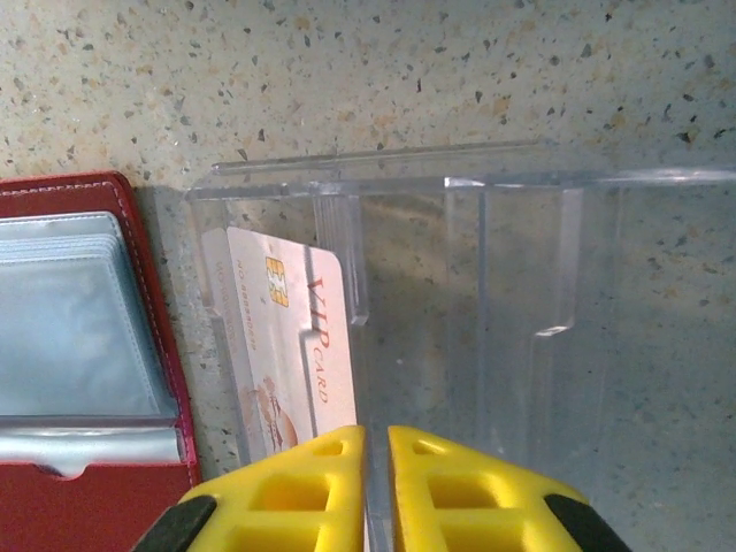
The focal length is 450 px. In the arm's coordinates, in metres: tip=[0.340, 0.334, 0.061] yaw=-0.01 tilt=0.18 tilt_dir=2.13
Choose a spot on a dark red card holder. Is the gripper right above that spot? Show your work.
Dark red card holder: pixel (104, 508)
Spot straight below the gripper: (389, 349)
Offset right in the image ≈ -0.105 m
Offset up in the image ≈ -0.068 m
Image right, in the arm's axes = (cos(yaw), sin(yaw)) = (cos(-0.01), sin(-0.01)) = (1.000, -0.010)
Image up, in the arm's axes = (-sin(yaw), cos(yaw)) = (0.010, 1.000)
Move = offset right · image right + offset up · image up = -0.105 · (1.000, -0.010) + (-0.068) · (0.010, 1.000) = (-0.106, -0.067) m
New position = tip + move = (0.340, 0.334) + (-0.106, -0.067) = (0.234, 0.267) m
Distance to move = √((-0.106)² + (-0.067)²) = 0.125 m
Lined up (within 0.02 m)? 0.125 ≥ 0.02, so no
